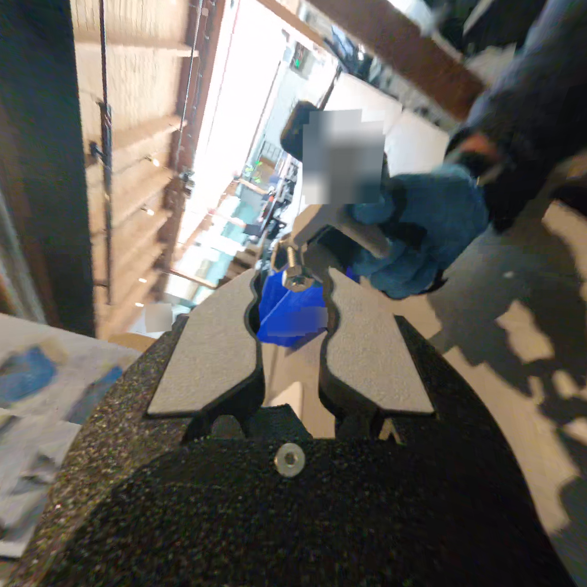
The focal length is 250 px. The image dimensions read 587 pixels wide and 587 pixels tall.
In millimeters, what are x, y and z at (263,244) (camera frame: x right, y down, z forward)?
(-394, -656, 3291)

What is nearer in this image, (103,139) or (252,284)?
(252,284)

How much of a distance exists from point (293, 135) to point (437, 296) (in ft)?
0.712

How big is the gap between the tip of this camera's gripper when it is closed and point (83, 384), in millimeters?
490

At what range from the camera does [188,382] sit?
2.69 inches

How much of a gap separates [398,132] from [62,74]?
2357 millimetres

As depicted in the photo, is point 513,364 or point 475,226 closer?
point 513,364

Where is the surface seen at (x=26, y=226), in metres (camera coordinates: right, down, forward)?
(-2.640, -0.663, 2.435)

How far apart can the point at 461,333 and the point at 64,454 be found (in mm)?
547

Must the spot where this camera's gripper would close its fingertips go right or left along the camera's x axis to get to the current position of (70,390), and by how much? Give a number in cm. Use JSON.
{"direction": "left", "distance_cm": 37.4}

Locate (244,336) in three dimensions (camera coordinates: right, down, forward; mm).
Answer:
(-16, 14, 83)

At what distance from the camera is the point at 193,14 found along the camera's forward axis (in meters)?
4.415

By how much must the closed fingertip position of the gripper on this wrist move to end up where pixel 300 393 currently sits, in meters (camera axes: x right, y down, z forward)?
(0.014, 0.194, 0.305)

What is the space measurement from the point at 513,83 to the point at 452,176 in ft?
0.344

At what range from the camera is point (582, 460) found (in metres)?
0.131

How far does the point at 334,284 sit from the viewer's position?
0.110 meters

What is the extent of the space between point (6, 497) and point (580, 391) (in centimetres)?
59.6

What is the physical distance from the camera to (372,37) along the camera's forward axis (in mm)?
1239

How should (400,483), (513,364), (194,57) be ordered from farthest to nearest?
(194,57) > (513,364) > (400,483)

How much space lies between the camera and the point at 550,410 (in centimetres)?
15.0

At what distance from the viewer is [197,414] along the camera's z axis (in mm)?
61

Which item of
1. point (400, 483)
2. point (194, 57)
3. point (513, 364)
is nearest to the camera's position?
point (400, 483)

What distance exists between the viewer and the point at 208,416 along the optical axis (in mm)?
62

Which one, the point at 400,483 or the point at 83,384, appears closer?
the point at 400,483

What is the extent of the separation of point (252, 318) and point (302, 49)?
6.654 metres

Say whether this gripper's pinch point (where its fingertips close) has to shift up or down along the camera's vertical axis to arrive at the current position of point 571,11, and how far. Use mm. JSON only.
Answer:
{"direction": "up", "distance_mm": 205}

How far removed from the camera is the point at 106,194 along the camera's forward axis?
3.652 meters
